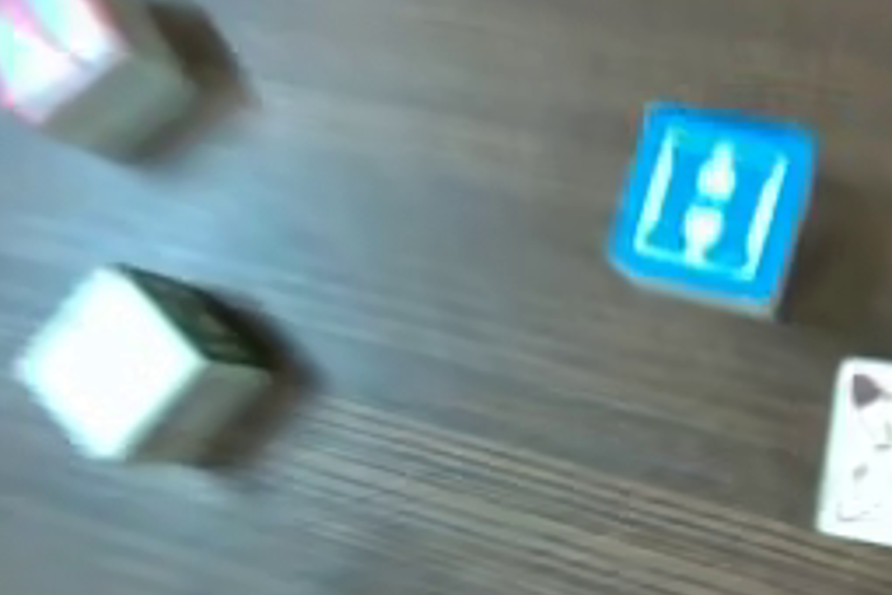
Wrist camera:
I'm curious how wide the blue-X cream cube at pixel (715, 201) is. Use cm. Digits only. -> 3
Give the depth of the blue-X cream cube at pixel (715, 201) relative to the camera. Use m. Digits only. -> 0.20
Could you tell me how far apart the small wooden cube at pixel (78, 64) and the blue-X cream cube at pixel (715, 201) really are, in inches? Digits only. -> 5
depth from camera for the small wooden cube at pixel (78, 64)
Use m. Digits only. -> 0.24
